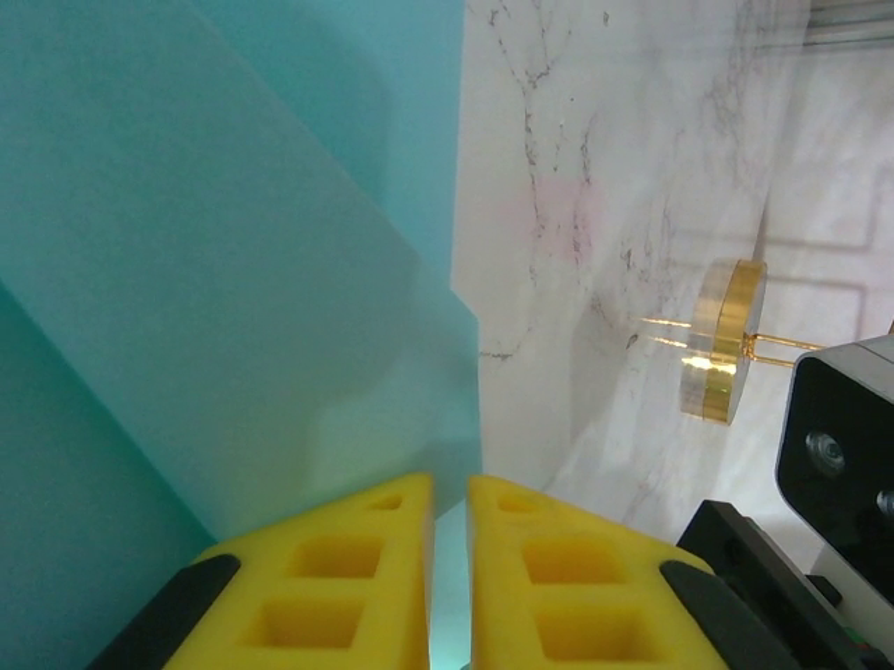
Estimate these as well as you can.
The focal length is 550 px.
For this image, determine the depth of the creased teal sheet near <233, 299>. In cm, please. Round it. Return JSON. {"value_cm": 7}
The creased teal sheet near <233, 299> relative to the end effector axis, up/down, as seen from the wrist camera? In cm, please. Round it. Return JSON. Count up as positive. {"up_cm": 4}
Operator question: is the creased teal sheet near <233, 299> to the gripper's left in this view? Return JSON. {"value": true}
